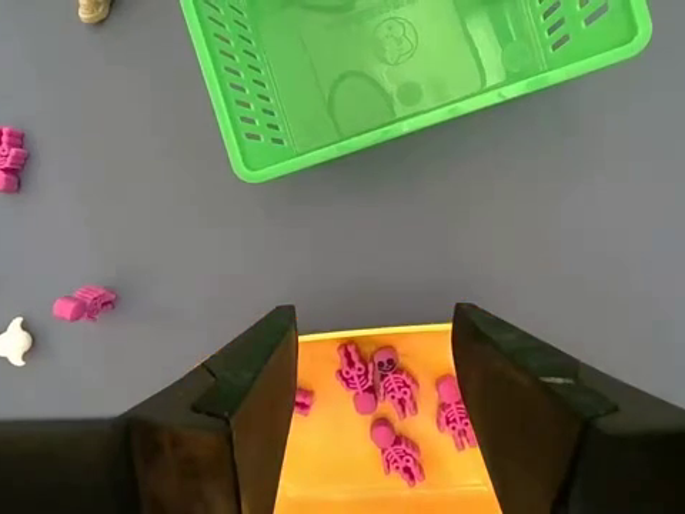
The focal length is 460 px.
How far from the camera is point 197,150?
0.768 ft

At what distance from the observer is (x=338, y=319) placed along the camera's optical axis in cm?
23.2

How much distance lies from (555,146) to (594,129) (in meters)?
0.02

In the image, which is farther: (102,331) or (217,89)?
(102,331)

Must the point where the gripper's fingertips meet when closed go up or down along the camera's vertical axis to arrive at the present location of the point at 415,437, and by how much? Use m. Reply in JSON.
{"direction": "down", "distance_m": 0.070}

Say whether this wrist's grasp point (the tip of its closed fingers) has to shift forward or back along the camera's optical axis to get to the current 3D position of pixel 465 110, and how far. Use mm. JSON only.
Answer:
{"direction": "forward", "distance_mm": 32}

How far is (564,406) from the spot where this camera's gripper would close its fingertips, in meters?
0.05

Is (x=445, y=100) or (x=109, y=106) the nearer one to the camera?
(x=445, y=100)

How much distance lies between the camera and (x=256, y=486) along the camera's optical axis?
2.73 inches

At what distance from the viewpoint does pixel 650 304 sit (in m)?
0.21

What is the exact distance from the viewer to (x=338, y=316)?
23.2cm

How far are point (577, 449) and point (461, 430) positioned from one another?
16.8 centimetres

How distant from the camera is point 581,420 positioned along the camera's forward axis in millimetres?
61

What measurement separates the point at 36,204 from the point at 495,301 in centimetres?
24.7

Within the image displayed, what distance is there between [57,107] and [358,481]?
25.1cm

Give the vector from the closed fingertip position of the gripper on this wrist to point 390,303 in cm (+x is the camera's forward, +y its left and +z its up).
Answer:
(11.9, -1.6, -0.4)

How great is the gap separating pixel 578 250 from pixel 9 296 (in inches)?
11.81

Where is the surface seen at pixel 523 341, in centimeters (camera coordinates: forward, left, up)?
(8.5, -3.3, -1.5)

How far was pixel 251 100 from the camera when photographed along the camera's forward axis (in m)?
0.18

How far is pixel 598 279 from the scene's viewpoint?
216 mm

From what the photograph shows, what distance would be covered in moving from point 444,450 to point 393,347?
0.06m

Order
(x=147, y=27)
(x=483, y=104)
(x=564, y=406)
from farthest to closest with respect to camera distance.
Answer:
(x=147, y=27), (x=483, y=104), (x=564, y=406)

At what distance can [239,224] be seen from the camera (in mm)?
235

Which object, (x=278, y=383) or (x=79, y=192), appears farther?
(x=79, y=192)

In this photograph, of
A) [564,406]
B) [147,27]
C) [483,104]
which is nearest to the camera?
[564,406]

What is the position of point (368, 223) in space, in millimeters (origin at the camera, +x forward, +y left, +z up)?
(227, -13, 16)

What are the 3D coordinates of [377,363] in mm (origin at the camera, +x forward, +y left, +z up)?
(219, -16, -50)
